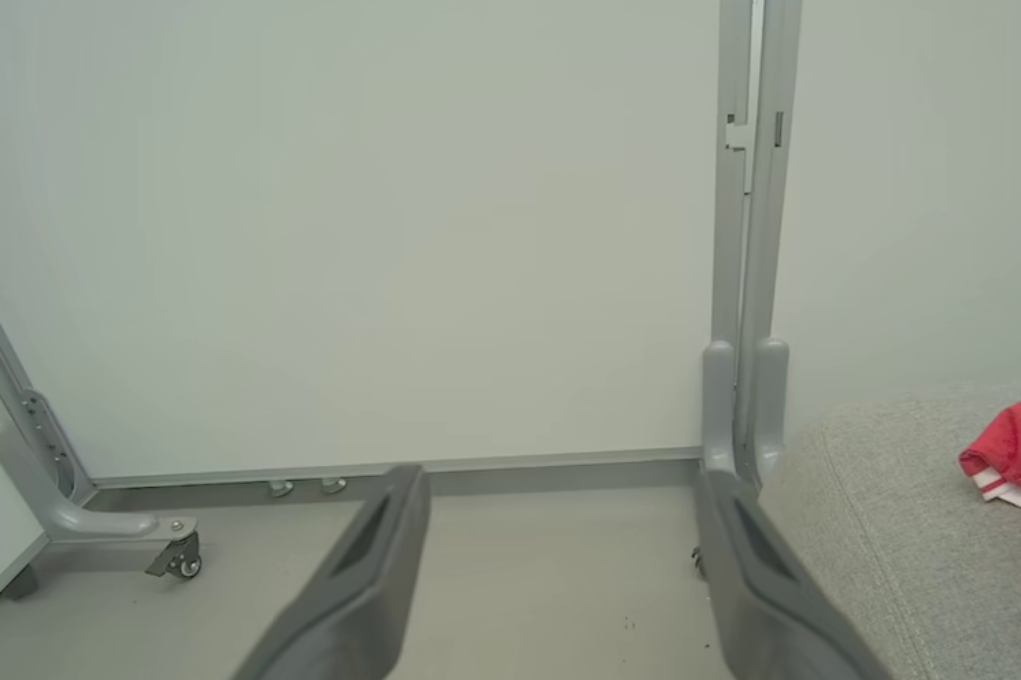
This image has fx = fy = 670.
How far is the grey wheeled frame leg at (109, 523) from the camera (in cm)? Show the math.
True size ≈ 27.1 cm
Endpoints: (6, 471), (199, 569)
Apparent size = sqrt((199 - 6)^2 + (569 - 471)^2) = 216 px
Distance = focal length * true size / apparent size = 670 * 27.1 / 216 = 84.1 cm
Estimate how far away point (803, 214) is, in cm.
75.6
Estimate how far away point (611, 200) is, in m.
0.765
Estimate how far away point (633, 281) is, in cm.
81.3
